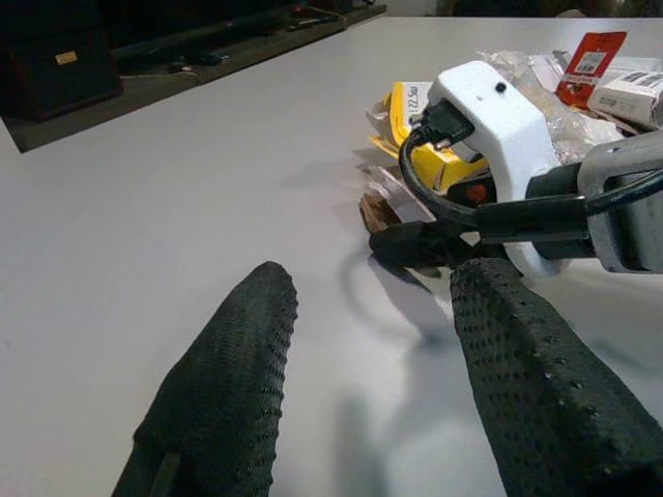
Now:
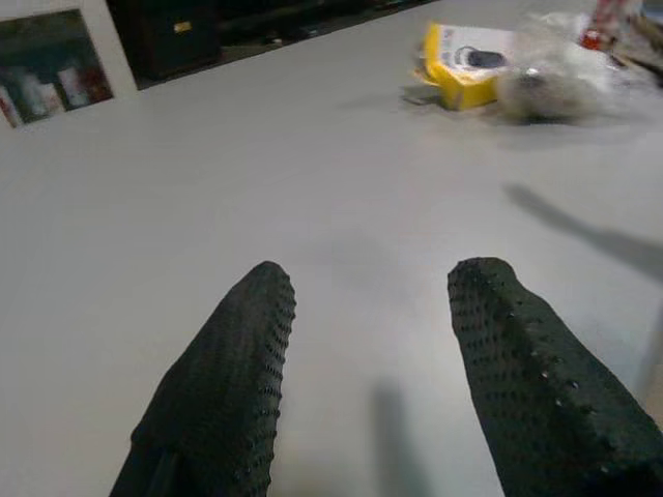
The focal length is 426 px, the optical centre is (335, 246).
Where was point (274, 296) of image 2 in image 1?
on the gripper
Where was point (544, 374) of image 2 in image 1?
on the gripper
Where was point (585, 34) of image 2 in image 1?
[561, 87]
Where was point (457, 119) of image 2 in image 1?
hidden
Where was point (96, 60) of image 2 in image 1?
out of view
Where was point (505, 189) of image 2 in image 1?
hidden
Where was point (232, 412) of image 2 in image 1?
on the gripper
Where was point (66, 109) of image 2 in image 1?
out of view
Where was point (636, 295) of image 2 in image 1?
out of view
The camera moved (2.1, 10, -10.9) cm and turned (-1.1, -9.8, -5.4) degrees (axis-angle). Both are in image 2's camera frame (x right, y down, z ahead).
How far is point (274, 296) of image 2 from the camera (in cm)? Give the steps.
Same point in image 1: it moves with the camera, so can't triangulate
Estimated depth ~ 8.4 cm
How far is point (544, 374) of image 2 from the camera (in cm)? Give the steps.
Same point in image 1: it moves with the camera, so can't triangulate
Estimated depth ~ 6.2 cm
